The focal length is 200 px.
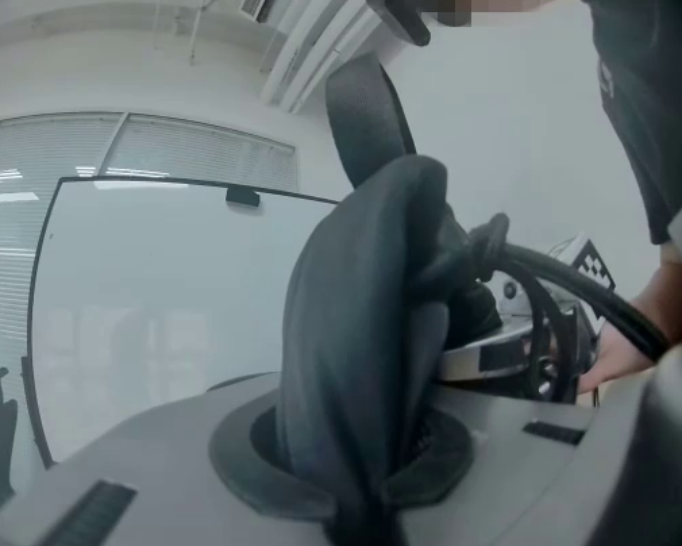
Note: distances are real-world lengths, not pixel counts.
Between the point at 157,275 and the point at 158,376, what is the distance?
0.285 metres

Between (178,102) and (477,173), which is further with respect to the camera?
(178,102)

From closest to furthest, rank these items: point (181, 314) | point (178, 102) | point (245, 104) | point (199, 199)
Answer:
point (181, 314)
point (199, 199)
point (178, 102)
point (245, 104)

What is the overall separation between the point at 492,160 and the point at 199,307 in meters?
1.142

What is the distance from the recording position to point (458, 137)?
72.9cm

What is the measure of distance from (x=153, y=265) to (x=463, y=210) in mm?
1093

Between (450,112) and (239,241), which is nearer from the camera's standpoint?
(239,241)

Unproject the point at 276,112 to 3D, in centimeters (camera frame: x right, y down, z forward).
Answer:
(-48.1, -119.7, 124.0)

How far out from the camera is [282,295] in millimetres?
648

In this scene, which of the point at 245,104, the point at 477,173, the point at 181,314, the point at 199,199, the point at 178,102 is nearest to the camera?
the point at 181,314

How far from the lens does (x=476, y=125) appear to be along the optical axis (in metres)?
0.662

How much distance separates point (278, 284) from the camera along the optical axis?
65.1 cm

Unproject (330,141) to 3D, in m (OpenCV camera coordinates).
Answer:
(-0.085, -1.078, 1.484)

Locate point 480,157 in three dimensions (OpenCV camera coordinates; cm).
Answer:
(56.6, -46.4, 66.6)

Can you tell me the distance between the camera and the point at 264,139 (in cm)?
114.4

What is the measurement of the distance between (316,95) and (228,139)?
109.2 cm

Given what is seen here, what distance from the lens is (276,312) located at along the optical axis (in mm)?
624

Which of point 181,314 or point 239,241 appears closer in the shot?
point 181,314

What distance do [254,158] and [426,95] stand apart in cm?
106.2

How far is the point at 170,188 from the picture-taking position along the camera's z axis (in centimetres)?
52.2

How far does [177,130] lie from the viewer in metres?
0.837

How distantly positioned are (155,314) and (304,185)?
43.28 inches

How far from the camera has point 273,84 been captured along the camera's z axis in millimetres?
1069
